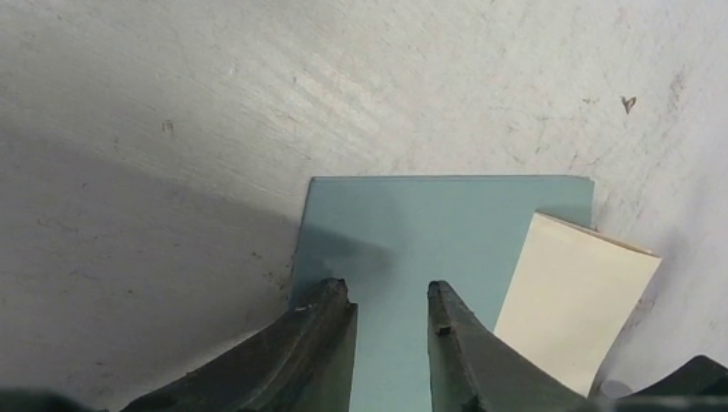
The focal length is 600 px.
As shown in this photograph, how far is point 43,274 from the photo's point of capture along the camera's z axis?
0.11 m

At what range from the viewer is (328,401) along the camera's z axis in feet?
0.40

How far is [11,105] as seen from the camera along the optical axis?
0.307 ft

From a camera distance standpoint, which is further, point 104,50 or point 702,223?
point 702,223

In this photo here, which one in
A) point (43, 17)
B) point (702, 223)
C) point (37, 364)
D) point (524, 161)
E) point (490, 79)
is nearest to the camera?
point (43, 17)

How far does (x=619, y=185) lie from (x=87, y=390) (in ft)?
0.67

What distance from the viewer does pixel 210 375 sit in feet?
0.28

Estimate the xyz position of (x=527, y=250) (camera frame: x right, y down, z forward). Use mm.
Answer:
(57, 15, 204)

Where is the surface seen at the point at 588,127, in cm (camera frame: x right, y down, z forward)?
(7.8, -2.7, 20.3)

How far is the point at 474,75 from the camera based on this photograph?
0.16m

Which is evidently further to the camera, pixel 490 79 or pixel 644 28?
pixel 644 28

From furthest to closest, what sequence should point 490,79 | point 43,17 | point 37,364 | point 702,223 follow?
point 702,223
point 490,79
point 37,364
point 43,17

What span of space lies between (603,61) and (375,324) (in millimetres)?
114

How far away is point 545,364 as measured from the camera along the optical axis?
0.22 metres

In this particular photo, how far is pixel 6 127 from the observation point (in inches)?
3.71

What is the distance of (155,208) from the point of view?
4.50 inches

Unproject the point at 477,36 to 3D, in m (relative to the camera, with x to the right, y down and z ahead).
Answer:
(0.029, -0.043, 0.151)

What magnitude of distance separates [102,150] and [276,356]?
46 millimetres

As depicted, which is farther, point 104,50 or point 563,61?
point 563,61

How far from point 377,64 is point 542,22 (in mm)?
60

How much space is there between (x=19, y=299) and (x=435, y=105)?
0.10 m

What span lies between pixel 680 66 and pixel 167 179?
20.7 cm

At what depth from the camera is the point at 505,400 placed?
2.92 inches
